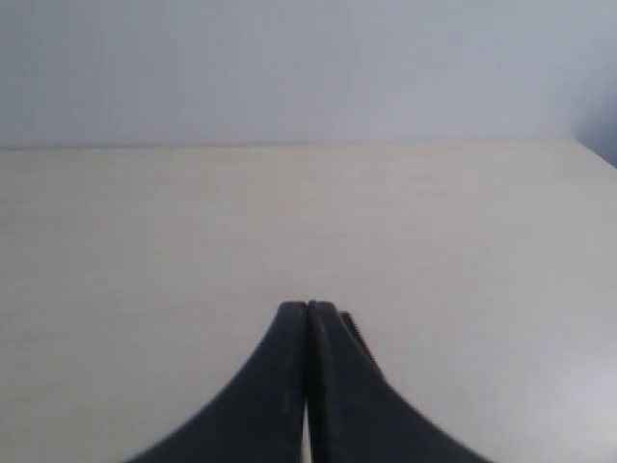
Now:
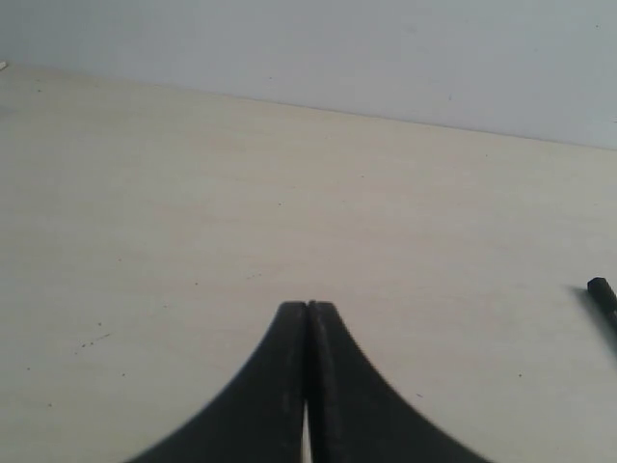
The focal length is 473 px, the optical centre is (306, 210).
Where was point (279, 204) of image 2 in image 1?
[27, 311]
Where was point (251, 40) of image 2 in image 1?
out of view
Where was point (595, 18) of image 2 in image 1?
[335, 48]
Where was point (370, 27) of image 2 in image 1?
[116, 69]
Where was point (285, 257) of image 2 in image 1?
[36, 385]
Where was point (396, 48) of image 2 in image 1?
[151, 88]
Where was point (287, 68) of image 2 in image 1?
[28, 117]
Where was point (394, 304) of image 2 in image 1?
[159, 409]
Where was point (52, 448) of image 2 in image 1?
out of view
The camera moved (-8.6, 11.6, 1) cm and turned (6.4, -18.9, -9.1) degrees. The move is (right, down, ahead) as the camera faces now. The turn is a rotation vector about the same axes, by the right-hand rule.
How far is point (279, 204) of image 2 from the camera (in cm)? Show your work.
Same point in image 1: (27, 311)
Lens distortion: small
Corrected for the turn = (27, 311) rotated by (-6.4, 18.9, 9.1) degrees = (190, 322)
Shift in y = 322 − 204 = 118 px
Pixels from centre = 322 − 210 = 112 px
Depth = (focal length × move down − pixels from centre × move ahead) / shift = (473 × 11.6 − 112 × 1) / 118 = (5486.8 − 112) / 118 = 5374.8 / 118 = 45.5 cm
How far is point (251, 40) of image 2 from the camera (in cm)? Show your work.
Same point in image 1: out of view, so can't triangulate
Depth by eye ≈ 62.2 cm
